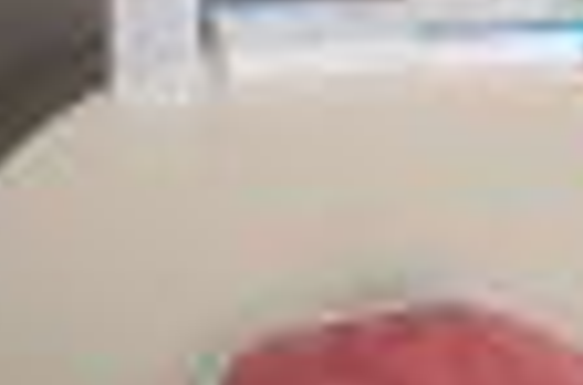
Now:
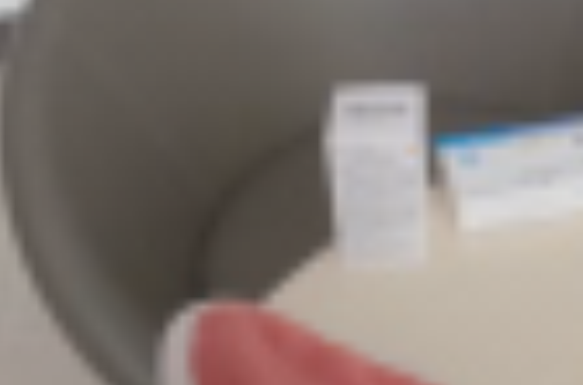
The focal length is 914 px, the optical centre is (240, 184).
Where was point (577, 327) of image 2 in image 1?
[341, 166]
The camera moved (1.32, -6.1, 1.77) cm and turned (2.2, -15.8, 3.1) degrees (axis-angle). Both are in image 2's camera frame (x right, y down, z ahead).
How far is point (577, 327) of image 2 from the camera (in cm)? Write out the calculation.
In image 1: (341, 166)
Lens distortion: too large to triangulate
Depth: about 37.9 cm
